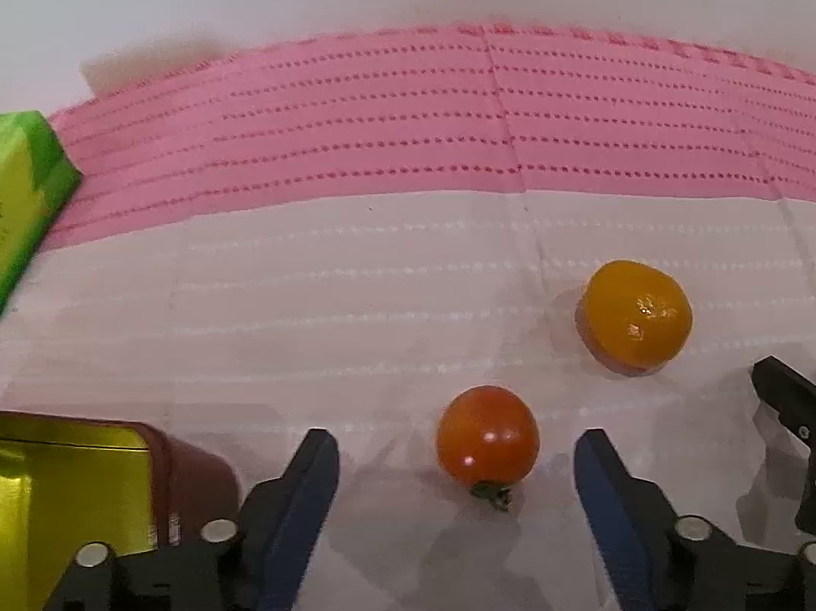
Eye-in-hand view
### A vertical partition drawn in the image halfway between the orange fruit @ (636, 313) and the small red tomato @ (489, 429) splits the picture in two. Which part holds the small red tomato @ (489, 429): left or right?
left

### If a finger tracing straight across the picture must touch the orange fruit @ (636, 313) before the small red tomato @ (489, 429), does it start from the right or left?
right

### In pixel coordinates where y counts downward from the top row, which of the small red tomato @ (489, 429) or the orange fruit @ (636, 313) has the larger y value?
the small red tomato

